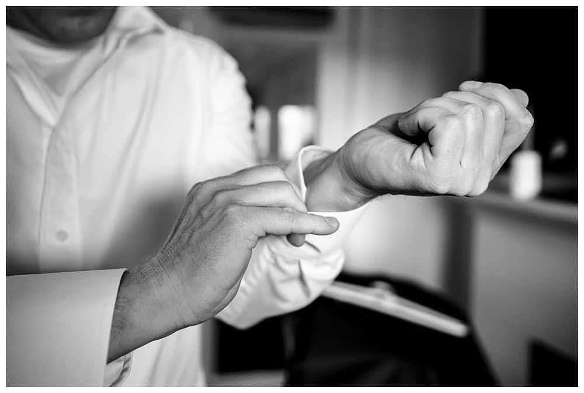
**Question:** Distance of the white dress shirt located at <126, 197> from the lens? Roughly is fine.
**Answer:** about 66 centimeters

